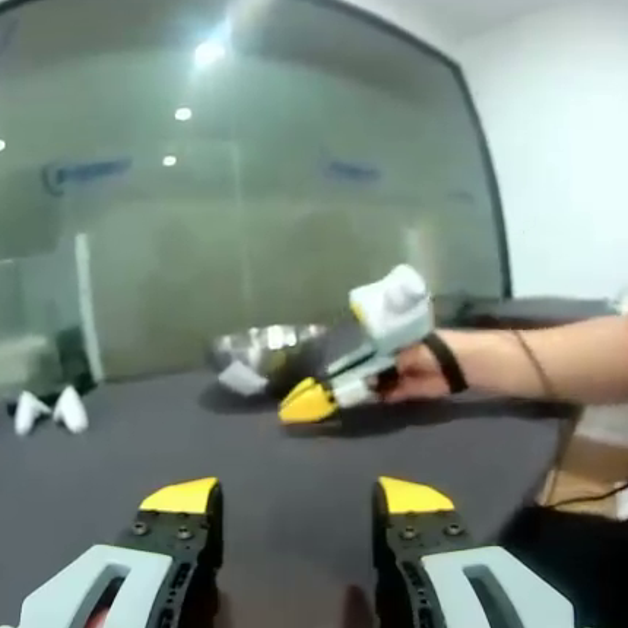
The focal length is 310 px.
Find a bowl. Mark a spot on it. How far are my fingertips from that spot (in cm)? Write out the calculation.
Where the fingertips would meet: at (292, 453), depth: about 12.4 cm
Bowl: at (254, 360), depth: about 40.6 cm
Forward = object depth - fingertip depth = 40.6 - 12.4 = 28.2 cm
Right of the fingertips: about -5.6 cm
Down from the fingertips: about -1.6 cm
Straight-line distance = sqrt(forward^2 + right^2 + down^2) = sqrt(28.2^2 + (-5.6)^2 + (-1.6)^2) = 28.8 cm
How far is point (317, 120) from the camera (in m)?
0.848
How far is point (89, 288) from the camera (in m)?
0.622
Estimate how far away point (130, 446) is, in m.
0.326
